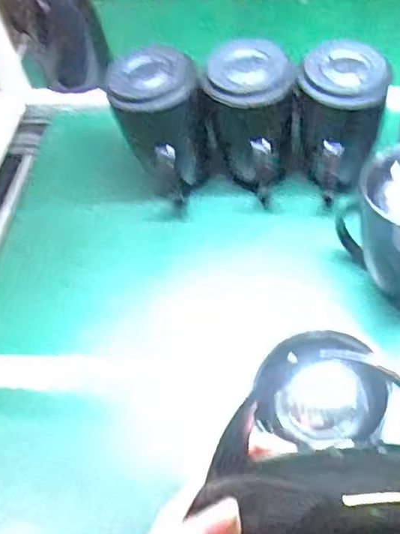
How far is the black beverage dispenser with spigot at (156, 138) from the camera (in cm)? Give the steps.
Opposite edges: (123, 56), (180, 216)
True size ≈ 23.5 cm
Size in pixels = √((180 - 123)² + (216 - 56)²) = 170 px
Focal length ≈ 600 px
Depth = focal length × true size / size in pixels = 600 × 23.5 / 170 = 82.9 cm
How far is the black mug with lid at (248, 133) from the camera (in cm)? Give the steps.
Opposite edges: (274, 43), (264, 207)
True size ≈ 23.1 cm
Size in pixels = √((274 - 264)² + (207 - 43)²) = 164 px
Depth = focal length × true size / size in pixels = 600 × 23.1 / 164 = 84.5 cm
